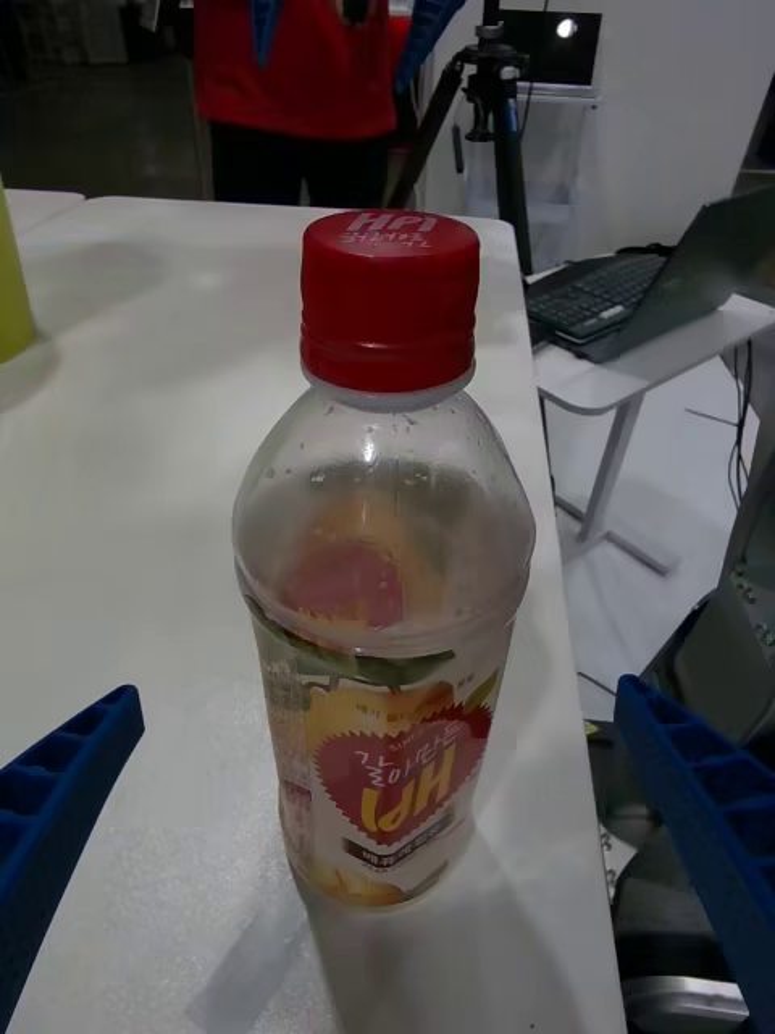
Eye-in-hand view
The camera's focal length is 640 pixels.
Am I right that the red cap is wider than 40 millimeters? True or false?
=> False.
Does the bottle located at [383, 558] fit in 120 millimeters of space side to side? True or false?
=> True.
Distance, the red cap located at [378, 302] to the bottle located at [383, 558] in millimetres? Digits only.
=> 45
